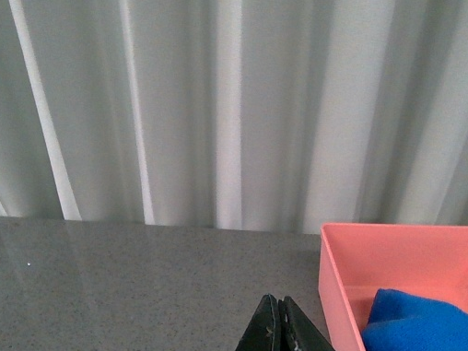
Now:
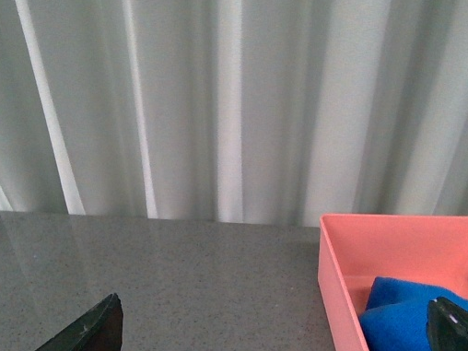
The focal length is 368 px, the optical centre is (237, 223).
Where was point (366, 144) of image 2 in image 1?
[368, 150]
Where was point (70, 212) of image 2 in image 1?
[66, 217]
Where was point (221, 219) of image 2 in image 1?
[220, 226]
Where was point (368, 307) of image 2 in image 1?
[371, 321]
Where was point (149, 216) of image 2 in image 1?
[146, 222]
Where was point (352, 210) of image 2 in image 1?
[353, 218]
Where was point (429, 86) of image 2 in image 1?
[433, 92]
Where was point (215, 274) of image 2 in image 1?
[213, 284]
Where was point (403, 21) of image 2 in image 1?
[407, 26]
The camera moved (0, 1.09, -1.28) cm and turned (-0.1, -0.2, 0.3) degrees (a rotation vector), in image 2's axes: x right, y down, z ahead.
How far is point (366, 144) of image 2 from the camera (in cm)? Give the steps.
Match in image 1: (368, 150)
Lens distortion: small
Without the rotation = (368, 150) rotated by (0.1, 0.2, -0.3) degrees = (369, 149)
Disparity in y = 149 - 144 = 5 px, too small to triangulate
Depth by eye ~ 59.7 cm
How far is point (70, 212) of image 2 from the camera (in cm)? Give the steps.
Match in image 1: (66, 217)
Lens distortion: small
Without the rotation = (66, 217) rotated by (0.1, 0.2, -0.3) degrees = (68, 217)
Disparity in y = 217 - 212 = 5 px, too small to triangulate
Depth by eye ~ 72.2 cm
